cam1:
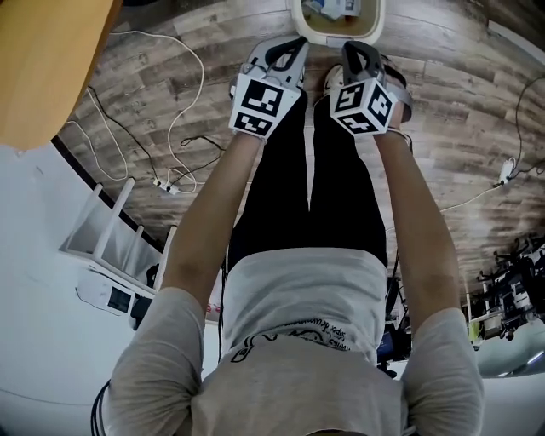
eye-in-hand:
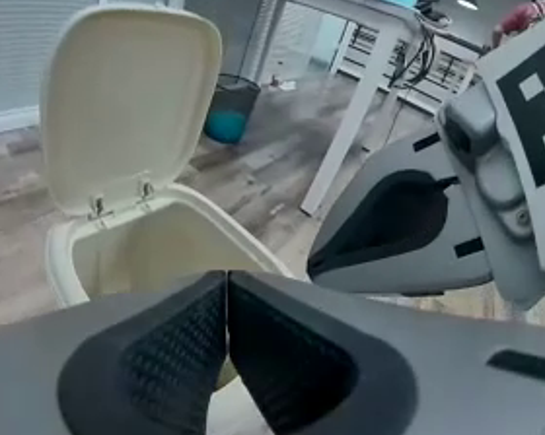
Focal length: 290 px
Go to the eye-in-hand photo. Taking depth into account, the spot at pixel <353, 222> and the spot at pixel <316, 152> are 138.9 centimetres apart.
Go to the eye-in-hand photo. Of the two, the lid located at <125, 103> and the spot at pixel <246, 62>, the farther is the spot at pixel <246, 62>.
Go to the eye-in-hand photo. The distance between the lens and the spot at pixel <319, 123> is 185.3 centimetres.
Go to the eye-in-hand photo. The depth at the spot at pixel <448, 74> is 308.7 centimetres.
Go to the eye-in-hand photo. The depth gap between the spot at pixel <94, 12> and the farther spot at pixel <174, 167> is 20.5 centimetres.
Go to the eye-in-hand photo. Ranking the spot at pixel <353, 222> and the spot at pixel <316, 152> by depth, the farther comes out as the spot at pixel <316, 152>.
